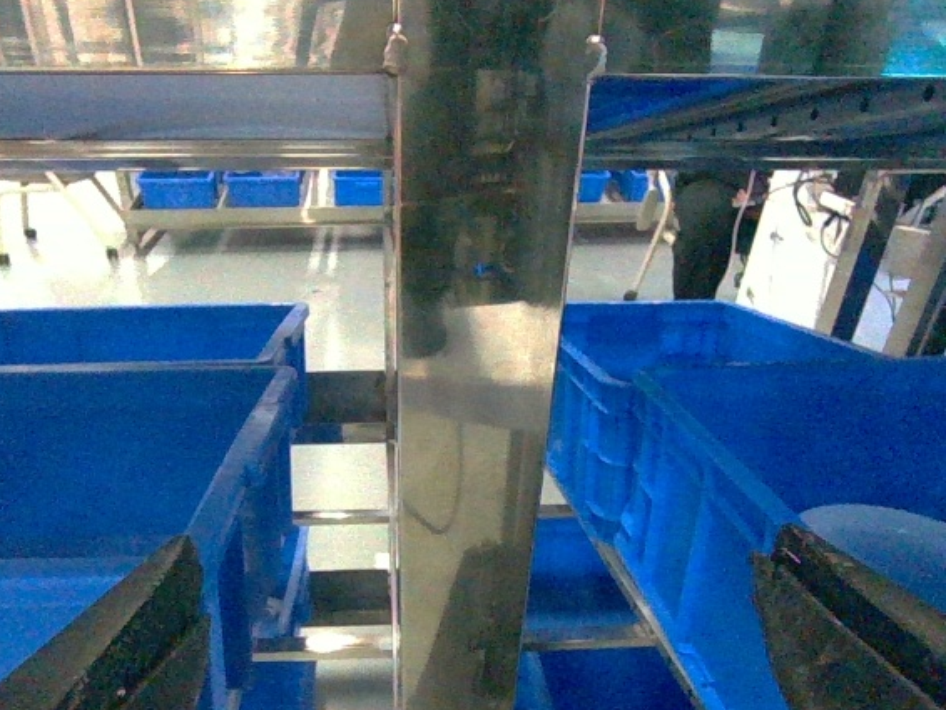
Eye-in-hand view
Is the gripper lined up with the shiny steel post located at (490, 67) to within 1 inch?
=> No
